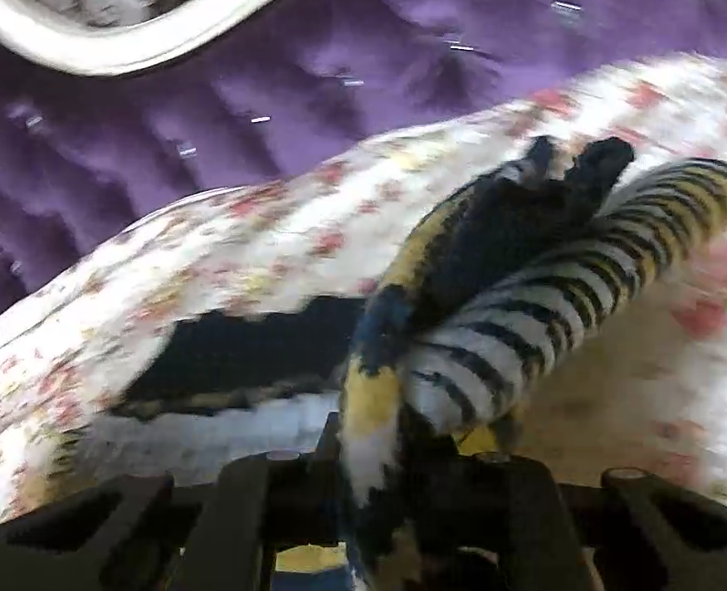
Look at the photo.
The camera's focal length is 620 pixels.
the spot at pixel 480,26 distance to camera: 39.6 cm
farther object (the spot at pixel 82,239 | the spot at pixel 112,340): the spot at pixel 82,239
range to the spot at pixel 449,271: 12.5 cm
distance from camera to the spot at pixel 101,532: 7.1 cm
